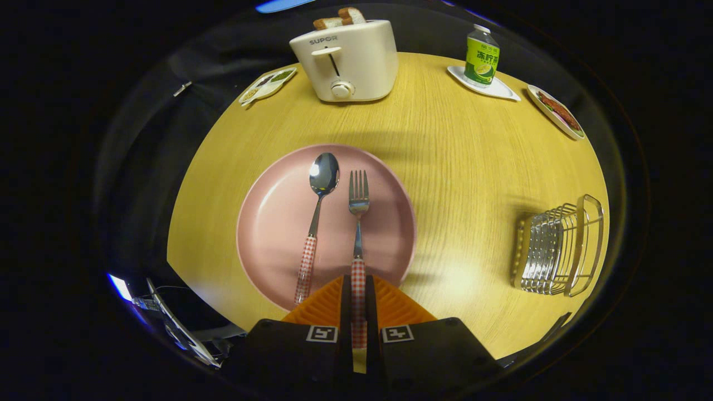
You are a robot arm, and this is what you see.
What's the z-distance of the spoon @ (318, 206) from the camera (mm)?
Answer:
196 millimeters
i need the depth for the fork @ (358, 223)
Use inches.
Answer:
7.1 inches
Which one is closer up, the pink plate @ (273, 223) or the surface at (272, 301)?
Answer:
the surface at (272, 301)
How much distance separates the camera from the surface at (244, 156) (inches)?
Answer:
10.3 inches
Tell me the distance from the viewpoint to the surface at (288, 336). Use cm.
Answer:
5.4 centimeters
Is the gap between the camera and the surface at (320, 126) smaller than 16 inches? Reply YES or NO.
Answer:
YES
